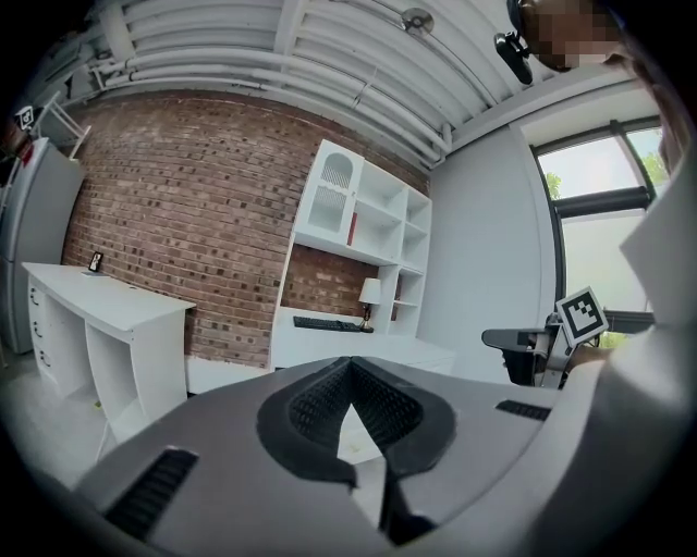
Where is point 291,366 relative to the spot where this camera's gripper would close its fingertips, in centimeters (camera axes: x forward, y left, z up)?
(34.2, 18.0, -21.5)

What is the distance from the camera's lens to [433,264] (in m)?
1.503

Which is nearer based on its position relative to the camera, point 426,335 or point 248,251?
point 248,251

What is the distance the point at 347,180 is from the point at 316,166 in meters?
0.204

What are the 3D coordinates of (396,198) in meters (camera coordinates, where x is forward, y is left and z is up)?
(1.199, -0.388, 0.632)

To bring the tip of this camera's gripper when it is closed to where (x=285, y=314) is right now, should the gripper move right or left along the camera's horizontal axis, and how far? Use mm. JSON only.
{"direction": "left", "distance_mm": 400}

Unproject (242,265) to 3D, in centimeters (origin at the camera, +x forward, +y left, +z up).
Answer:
(95.6, 68.2, 7.9)

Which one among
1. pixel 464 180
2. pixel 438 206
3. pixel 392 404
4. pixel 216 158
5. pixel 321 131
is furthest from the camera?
pixel 438 206

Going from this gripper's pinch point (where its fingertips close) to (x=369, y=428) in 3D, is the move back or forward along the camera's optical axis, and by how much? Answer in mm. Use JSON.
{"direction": "back", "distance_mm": 31}

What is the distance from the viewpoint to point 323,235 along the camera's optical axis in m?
0.856

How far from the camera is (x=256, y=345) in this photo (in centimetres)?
99.0

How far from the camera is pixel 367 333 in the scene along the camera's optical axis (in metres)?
1.084

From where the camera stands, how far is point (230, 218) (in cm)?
91.0

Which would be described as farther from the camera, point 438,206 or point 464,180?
point 438,206

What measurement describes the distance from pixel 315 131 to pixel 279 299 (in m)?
1.418

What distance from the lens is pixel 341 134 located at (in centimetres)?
121.7

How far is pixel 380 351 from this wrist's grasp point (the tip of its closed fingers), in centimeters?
73.3

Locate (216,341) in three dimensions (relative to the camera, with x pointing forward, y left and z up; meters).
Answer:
(0.875, 0.868, -0.416)

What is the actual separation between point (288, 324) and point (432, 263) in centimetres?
139.3

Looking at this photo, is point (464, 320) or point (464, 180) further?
point (464, 180)

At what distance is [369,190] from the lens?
48.82 inches

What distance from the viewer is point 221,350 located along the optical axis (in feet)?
2.909

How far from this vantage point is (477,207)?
3.750 feet

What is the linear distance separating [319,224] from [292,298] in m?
0.544

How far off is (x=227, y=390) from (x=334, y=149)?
1.181 m

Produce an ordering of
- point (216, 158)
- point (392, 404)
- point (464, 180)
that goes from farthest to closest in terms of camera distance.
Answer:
point (464, 180) → point (216, 158) → point (392, 404)

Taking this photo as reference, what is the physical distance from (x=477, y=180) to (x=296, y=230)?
1619 millimetres
